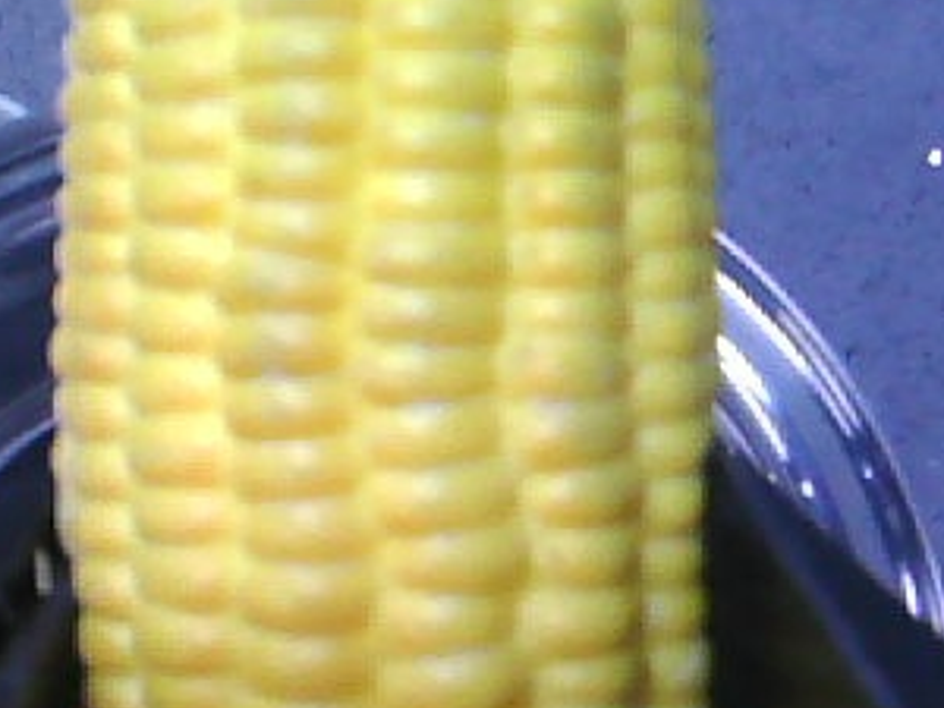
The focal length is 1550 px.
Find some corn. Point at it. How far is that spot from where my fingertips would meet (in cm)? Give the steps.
Where the fingertips would meet: pixel (392, 589), depth ≈ 11.7 cm
Corn: pixel (385, 303), depth ≈ 8.9 cm
Forward = object depth − fingertip depth = 8.9 − 11.7 = -2.8 cm
Right of the fingertips ≈ -0.1 cm
Down from the fingertips ≈ -2.4 cm
Distance = √(forward² + right² + down²) = √((-2.8)² + (-0.1)² + (-2.4)²) = 3.7 cm
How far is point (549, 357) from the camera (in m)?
0.091
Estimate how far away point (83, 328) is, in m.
0.096
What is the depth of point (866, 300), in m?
0.485
